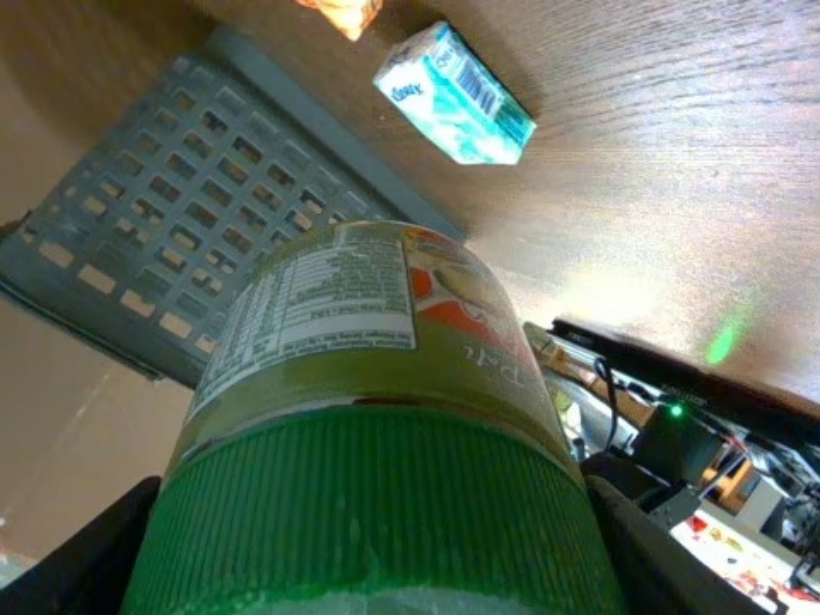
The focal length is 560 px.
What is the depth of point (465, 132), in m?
0.28
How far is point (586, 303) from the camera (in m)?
0.53
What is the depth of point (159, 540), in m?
0.07
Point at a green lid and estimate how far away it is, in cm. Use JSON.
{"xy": [366, 509], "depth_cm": 5.9}
